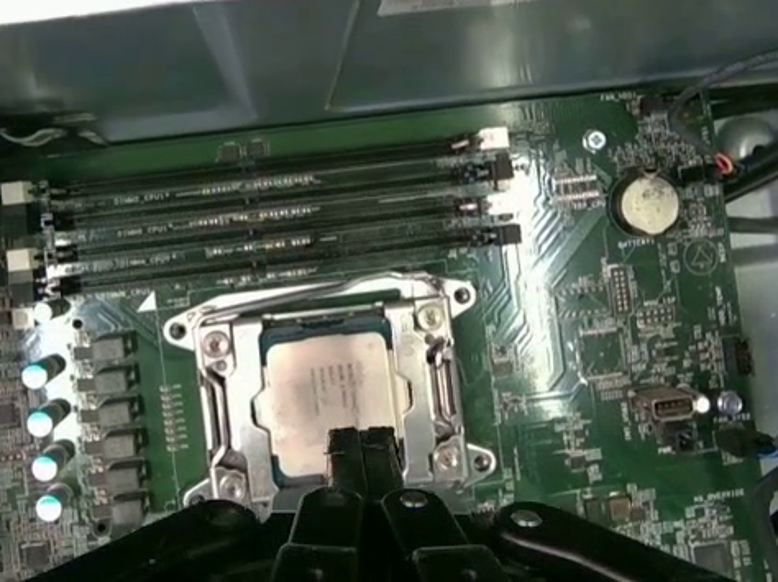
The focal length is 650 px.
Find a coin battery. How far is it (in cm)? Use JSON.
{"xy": [647, 200], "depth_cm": 21.8}
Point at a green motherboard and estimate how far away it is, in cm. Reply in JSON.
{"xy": [586, 292], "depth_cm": 22.2}
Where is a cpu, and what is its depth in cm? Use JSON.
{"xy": [332, 386], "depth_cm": 20.8}
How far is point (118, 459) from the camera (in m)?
0.209
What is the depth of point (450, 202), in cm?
21.7
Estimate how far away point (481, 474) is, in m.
0.216
